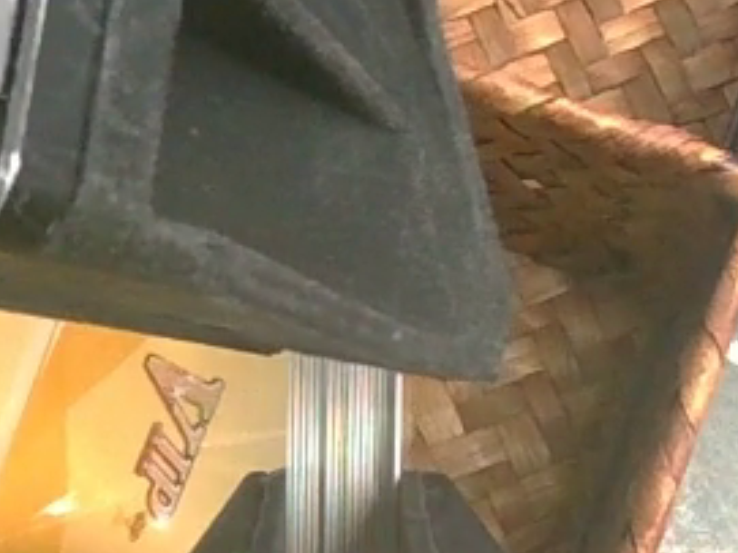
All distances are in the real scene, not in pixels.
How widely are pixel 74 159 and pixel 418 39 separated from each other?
0.058 meters

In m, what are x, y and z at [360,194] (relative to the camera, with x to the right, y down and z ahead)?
(-0.001, -0.008, 0.117)

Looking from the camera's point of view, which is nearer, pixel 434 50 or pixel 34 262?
pixel 34 262

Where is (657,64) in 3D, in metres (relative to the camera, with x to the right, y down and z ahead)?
(0.059, -0.043, 0.243)

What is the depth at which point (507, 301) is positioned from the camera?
0.461 feet

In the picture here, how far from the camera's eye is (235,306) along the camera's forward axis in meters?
0.094

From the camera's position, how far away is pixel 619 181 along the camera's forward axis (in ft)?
0.601

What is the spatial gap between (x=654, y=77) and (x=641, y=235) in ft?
0.178

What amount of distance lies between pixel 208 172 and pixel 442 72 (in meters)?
0.036

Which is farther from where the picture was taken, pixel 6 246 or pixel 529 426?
pixel 529 426

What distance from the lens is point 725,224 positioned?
170 mm

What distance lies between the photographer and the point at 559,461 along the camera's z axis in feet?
0.739

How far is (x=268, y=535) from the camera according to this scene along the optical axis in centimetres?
11.8

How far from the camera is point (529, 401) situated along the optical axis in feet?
0.750

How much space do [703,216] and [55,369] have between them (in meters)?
0.122

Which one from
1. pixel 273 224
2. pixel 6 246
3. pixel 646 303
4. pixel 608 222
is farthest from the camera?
pixel 646 303

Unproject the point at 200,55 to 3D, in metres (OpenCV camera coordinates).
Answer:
(-0.014, -0.018, 0.100)

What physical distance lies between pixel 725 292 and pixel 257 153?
0.077m

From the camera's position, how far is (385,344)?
12.0 cm

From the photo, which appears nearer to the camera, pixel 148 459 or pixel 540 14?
pixel 148 459

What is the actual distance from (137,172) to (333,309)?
3.8 centimetres

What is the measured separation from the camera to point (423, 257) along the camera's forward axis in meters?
0.126

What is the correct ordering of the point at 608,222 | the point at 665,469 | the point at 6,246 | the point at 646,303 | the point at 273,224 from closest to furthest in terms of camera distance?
the point at 6,246 < the point at 273,224 < the point at 665,469 < the point at 608,222 < the point at 646,303
